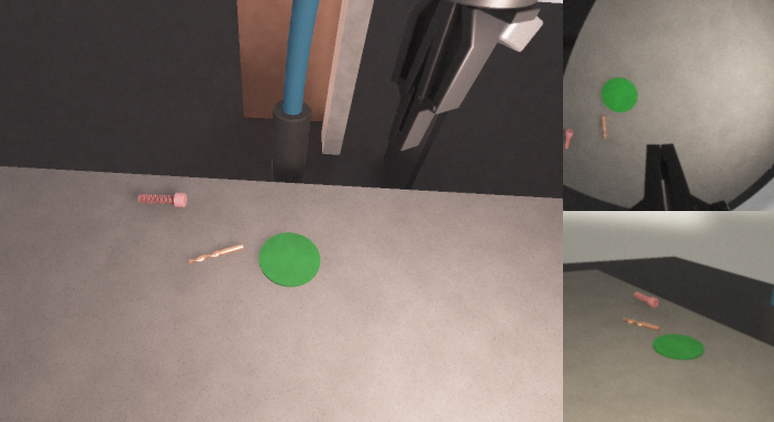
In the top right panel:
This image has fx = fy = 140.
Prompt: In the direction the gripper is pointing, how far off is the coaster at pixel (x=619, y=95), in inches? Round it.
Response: 11 in.

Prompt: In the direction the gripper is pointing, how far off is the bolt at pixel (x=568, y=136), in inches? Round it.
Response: 10 in.

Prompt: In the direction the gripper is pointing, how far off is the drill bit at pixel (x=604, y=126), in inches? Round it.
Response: 11 in.

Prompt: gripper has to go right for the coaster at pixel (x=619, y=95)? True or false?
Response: False.

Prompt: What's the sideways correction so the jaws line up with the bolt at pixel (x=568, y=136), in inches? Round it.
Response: Left 10 in.

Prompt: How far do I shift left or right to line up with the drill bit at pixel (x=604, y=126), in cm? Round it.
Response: Left 13 cm.

